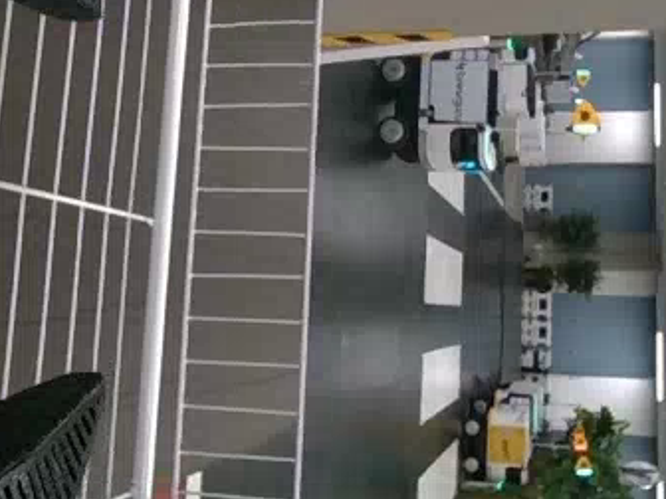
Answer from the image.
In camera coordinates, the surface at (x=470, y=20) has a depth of 216cm.
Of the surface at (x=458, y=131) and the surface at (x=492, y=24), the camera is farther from the surface at (x=458, y=131).
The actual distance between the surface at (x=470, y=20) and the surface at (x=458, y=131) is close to 233cm.
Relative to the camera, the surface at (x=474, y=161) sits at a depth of 445cm.
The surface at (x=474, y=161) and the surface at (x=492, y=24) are 231cm apart.
